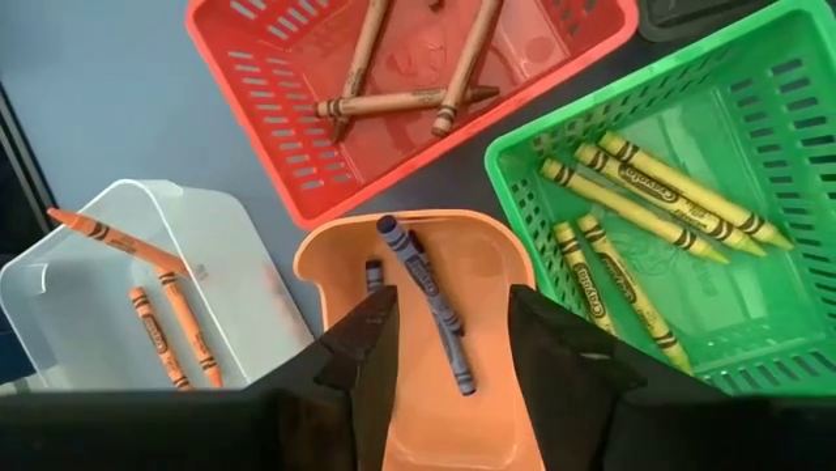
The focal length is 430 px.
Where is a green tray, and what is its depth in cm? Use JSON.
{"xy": [726, 109], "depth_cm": 18.2}
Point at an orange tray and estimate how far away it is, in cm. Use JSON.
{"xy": [453, 432], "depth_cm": 23.3}
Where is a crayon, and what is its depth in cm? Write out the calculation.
Pixel: (750, 223)
Opposite edges: (602, 138), (792, 247)
Span in pixels = √((792 − 602)² + (247 − 138)²) = 219 px
Real span ≈ 9.0 cm
Depth = focal length × real span / span in pixels = 430 × 9.0 / 219 = 17.7 cm
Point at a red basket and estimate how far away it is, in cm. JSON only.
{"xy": [274, 45], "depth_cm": 22.1}
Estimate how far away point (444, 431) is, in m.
0.23
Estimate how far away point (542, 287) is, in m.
0.16
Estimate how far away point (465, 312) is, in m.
0.23
